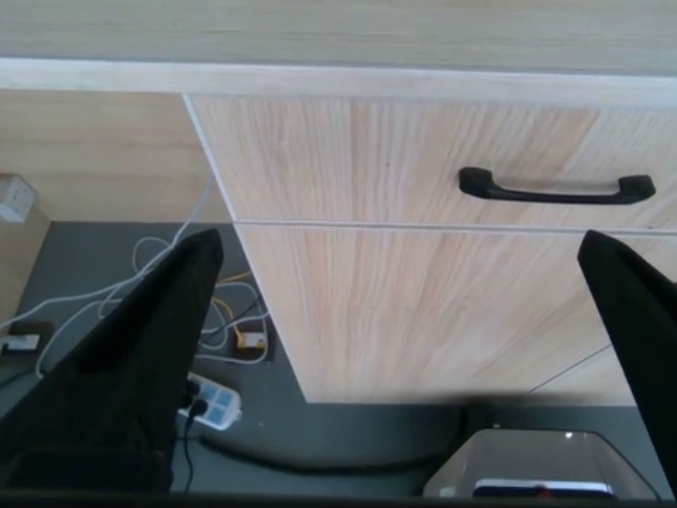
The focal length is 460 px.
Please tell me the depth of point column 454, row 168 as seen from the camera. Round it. Close to 0.29 m.
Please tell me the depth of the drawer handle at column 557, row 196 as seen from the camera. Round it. Close to 0.28 m.
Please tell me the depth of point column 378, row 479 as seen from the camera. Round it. Close to 0.91 m.
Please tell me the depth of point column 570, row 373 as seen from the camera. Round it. Close to 0.72 m.
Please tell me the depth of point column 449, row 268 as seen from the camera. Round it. Close to 0.41 m.
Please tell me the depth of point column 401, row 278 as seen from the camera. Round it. Close to 0.43 m.
